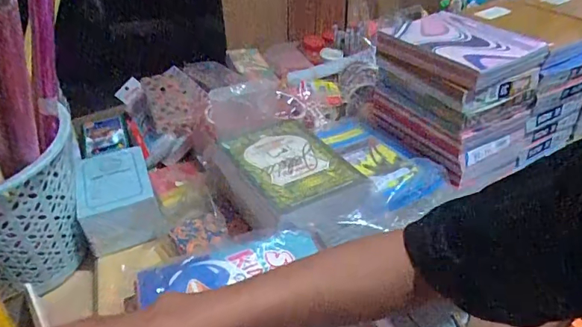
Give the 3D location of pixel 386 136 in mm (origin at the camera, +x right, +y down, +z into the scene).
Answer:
(173, -49, 798)

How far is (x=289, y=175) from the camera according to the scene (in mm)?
624

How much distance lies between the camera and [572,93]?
30.92 inches

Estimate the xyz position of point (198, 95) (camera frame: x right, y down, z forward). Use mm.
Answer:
(-192, -141, 915)

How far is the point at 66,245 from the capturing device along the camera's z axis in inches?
24.75

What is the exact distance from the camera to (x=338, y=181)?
61.2cm

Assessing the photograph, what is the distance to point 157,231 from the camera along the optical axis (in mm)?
689

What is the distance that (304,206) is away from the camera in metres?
0.57

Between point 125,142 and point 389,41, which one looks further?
point 125,142

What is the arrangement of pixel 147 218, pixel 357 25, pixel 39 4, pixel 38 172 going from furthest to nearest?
pixel 357 25, pixel 147 218, pixel 38 172, pixel 39 4

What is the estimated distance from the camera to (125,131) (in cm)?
88.3

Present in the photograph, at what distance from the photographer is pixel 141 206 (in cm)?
65.4

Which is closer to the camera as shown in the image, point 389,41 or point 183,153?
point 389,41

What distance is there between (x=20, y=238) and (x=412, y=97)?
1.997 feet

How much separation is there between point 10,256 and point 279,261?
344 mm

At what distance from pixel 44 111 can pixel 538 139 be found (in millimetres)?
804

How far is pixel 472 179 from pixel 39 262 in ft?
2.18

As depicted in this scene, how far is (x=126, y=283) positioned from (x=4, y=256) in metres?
0.17

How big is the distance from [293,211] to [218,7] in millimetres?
647

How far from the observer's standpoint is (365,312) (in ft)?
1.24

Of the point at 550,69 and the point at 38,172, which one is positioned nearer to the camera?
the point at 38,172

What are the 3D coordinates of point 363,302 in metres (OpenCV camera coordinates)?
(0.062, 0.118, 0.374)

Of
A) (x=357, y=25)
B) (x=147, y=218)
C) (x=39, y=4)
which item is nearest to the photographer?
(x=39, y=4)
